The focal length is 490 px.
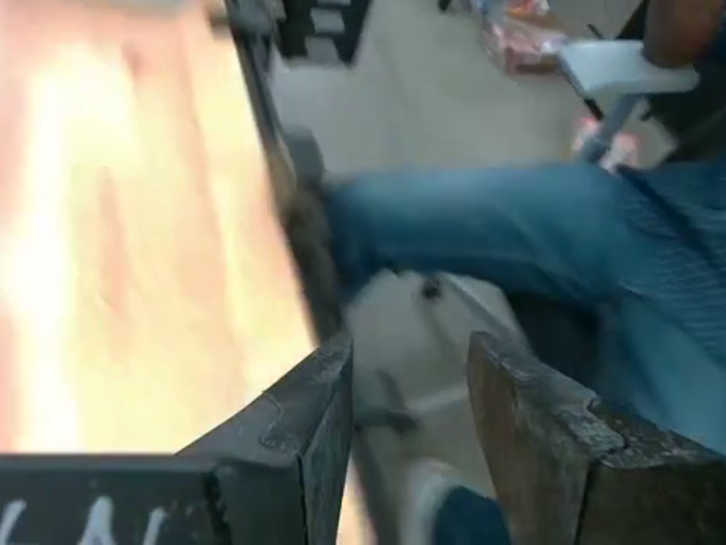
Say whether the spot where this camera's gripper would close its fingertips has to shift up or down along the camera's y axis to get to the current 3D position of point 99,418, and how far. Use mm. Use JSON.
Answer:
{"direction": "down", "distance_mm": 55}

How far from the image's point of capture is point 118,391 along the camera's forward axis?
26.0cm

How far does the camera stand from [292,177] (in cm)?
31.5

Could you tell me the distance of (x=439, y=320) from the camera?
1.291 meters

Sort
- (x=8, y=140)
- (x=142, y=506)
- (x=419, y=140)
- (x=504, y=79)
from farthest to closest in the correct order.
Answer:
(x=504, y=79), (x=419, y=140), (x=8, y=140), (x=142, y=506)

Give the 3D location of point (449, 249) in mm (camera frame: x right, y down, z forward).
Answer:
(114, -31, 642)

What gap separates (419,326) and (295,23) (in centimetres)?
79.2

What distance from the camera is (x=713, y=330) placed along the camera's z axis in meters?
0.548

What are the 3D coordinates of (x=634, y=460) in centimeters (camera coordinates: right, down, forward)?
(3.1, 2.2, 5.5)

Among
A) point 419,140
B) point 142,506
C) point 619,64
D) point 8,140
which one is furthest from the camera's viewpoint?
point 419,140

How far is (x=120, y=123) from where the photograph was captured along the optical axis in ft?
1.152

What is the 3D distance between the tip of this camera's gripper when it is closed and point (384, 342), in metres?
1.114

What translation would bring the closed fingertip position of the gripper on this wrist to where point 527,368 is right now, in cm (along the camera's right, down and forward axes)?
(1.7, -0.3, -2.4)

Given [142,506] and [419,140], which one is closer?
[142,506]

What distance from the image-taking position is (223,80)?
1.320 feet

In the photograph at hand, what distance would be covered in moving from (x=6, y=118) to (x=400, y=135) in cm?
142.5

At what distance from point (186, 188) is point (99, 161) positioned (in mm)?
59

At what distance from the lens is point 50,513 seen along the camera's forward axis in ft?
0.114

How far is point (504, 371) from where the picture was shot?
0.275ft

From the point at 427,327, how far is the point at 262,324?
0.999 meters

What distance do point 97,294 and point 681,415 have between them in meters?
0.623

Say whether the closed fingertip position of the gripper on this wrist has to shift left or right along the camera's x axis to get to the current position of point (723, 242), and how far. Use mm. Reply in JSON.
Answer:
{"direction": "right", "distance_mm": 389}

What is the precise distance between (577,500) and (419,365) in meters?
1.164

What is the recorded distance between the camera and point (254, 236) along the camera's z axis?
1.095ft

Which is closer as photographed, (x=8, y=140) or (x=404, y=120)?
(x=8, y=140)

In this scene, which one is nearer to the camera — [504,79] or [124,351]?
[124,351]

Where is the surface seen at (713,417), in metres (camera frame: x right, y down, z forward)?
(0.409, 0.169, 0.559)
